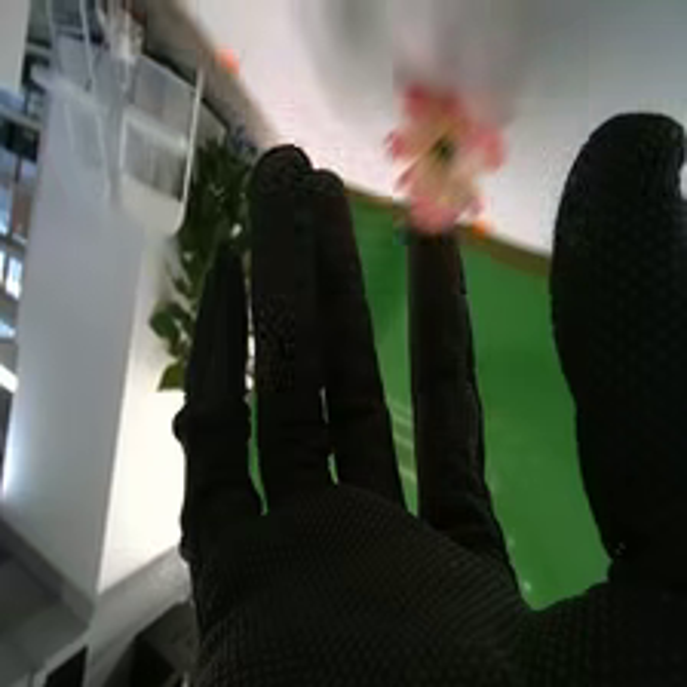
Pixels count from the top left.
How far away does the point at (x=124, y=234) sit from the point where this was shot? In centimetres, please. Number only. 254.2
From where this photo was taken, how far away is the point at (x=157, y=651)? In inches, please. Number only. 120.0
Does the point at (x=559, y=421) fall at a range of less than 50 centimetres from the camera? no
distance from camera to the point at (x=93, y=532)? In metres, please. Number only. 2.569
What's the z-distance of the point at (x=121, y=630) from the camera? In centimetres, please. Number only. 280.9
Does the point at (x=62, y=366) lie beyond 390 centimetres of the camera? no
